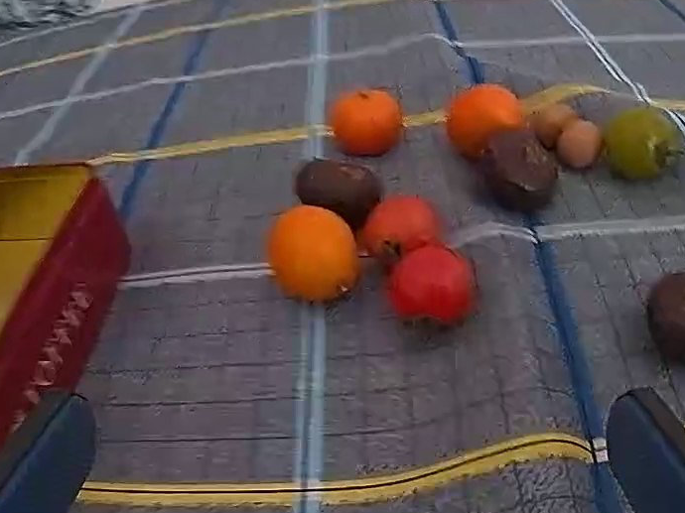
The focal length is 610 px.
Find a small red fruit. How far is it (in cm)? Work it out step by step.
Position in the image: (430, 285)
Edges: (390, 276), (475, 291)
Size in pixels = √((475 - 390)² + (291 - 276)²) = 86 px
Physical size ≈ 3.3 cm
Depth = focal length · physical size / size in pixels = 610 · 3.3 / 86 = 23.4 cm
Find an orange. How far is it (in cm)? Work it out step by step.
Position in the image: (314, 262)
Edges: (313, 206), (313, 301)
Size in pixels = 301 - 206 = 95 px
Physical size ≈ 3.7 cm
Depth = focal length · physical size / size in pixels = 610 · 3.7 / 95 = 23.8 cm
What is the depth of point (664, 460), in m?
0.08
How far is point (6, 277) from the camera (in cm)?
28.9
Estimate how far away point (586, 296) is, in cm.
23.5
